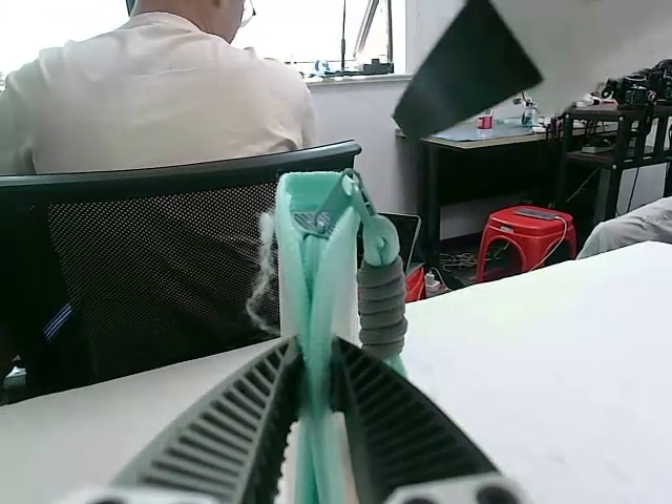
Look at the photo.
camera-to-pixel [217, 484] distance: 8 cm.
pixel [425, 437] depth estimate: 10 cm.
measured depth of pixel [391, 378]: 11 cm.
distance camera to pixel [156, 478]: 8 cm.
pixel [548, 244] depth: 185 cm.
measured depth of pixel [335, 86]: 243 cm.
